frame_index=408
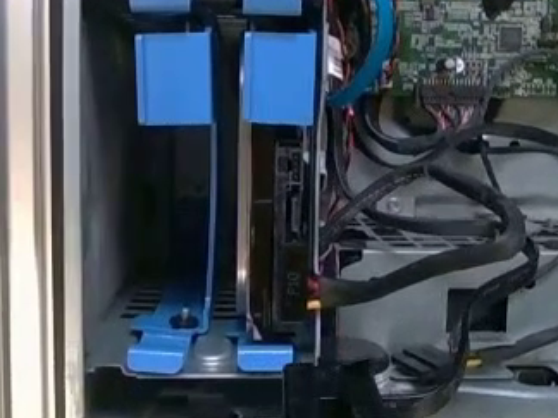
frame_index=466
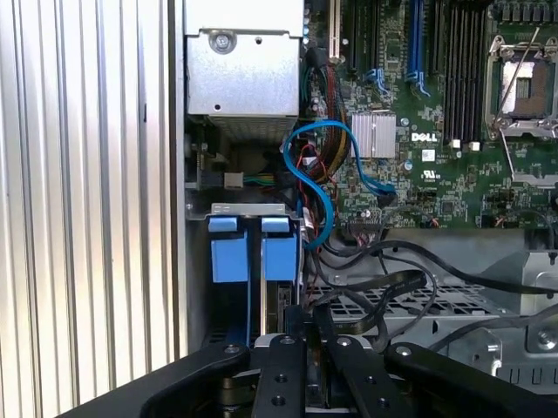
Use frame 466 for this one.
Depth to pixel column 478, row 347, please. around 9.5in
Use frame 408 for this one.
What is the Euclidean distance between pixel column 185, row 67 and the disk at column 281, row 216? around 2.0in
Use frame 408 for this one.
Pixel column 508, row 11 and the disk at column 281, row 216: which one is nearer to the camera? the disk at column 281, row 216
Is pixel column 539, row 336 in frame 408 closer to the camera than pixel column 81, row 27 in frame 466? yep
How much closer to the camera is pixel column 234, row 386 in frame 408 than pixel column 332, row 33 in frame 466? 4.8in
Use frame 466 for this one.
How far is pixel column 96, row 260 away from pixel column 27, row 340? around 4.3in
